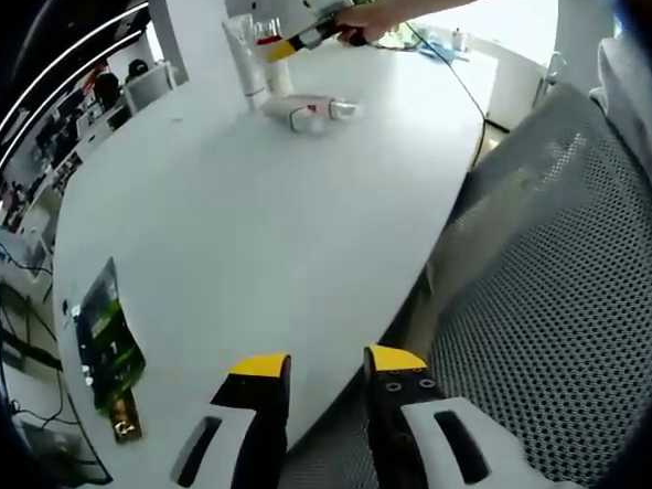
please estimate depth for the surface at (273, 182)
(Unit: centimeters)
23.3
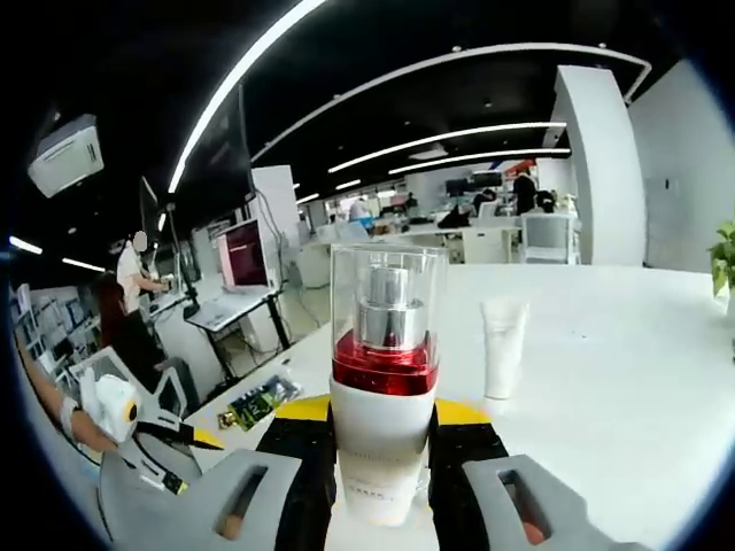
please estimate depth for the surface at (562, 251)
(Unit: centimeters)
152.5
